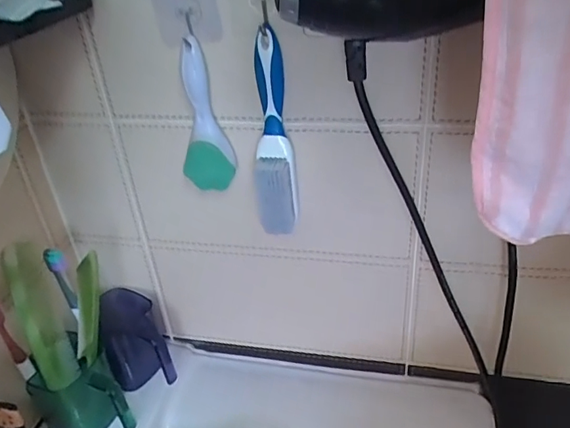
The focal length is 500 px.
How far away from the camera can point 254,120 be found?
0.466 metres

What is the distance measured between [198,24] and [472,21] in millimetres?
228

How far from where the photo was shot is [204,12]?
425 millimetres

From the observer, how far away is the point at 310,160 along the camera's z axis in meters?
0.484

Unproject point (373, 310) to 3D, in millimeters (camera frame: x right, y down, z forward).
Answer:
(101, 109, 570)

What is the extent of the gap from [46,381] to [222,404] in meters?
0.199

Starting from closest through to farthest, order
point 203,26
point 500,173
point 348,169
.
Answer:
point 500,173, point 203,26, point 348,169

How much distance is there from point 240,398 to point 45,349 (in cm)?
22.9

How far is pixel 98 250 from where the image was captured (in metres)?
0.607

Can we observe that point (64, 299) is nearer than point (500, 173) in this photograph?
No

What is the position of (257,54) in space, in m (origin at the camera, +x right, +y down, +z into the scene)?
(-0.023, -0.134, 0.425)

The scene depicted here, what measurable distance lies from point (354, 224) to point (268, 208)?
0.096 metres

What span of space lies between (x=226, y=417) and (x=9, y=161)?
372mm

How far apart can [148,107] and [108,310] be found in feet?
0.946

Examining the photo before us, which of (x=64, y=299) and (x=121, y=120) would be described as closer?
(x=121, y=120)

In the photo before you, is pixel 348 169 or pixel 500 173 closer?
pixel 500 173

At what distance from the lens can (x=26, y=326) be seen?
516 millimetres

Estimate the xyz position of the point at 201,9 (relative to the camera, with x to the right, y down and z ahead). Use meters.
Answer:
(-0.070, -0.172, 0.424)

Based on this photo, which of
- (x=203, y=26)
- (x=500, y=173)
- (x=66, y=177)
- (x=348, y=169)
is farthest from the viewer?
(x=66, y=177)

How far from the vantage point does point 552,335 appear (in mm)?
532

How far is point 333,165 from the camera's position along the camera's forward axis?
0.484 metres

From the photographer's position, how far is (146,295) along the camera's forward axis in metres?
0.632

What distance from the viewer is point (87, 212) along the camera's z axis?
0.577m
